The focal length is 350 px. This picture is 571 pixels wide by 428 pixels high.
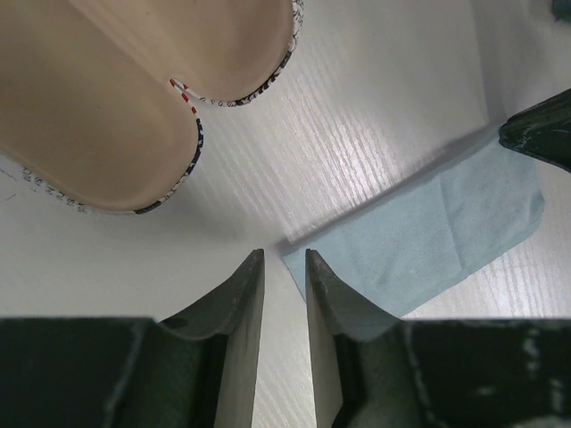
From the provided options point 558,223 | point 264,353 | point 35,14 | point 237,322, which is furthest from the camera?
point 558,223

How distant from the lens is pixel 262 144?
0.150 metres

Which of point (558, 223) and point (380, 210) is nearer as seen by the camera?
point (380, 210)

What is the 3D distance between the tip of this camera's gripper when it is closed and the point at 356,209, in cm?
4.4

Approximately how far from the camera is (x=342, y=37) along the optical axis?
14.5 cm

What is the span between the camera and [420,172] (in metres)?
0.170

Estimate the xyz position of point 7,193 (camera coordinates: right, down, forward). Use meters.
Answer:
(-0.108, -0.009, 0.133)

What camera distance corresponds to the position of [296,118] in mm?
150

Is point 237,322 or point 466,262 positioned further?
point 466,262

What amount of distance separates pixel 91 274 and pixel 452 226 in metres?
0.175

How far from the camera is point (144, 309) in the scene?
6.19 inches

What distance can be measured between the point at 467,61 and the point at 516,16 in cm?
3.1

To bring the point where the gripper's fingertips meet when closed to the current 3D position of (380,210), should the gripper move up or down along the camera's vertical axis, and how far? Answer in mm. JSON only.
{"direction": "up", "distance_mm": 21}

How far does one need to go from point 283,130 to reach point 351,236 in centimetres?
6.1

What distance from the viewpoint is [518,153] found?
7.09 inches

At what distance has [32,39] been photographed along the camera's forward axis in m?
0.119

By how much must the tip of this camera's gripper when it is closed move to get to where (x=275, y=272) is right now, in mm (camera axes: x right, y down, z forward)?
(-5, 9, 17)

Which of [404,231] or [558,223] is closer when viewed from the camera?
[404,231]

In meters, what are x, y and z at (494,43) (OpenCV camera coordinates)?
(0.096, -0.081, 0.161)

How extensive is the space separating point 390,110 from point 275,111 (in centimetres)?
5.3

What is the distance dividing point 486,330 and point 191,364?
38 millimetres

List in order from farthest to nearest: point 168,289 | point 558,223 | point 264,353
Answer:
point 558,223 > point 264,353 > point 168,289

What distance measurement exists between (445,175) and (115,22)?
0.158 m

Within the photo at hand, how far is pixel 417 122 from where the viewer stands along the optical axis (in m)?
0.163

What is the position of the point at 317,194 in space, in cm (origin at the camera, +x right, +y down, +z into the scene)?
(1.3, -1.0, 16.1)

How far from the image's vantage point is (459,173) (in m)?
0.175

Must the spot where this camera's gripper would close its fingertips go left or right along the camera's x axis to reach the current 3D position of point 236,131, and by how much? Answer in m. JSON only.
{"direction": "left", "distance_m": 0.020}
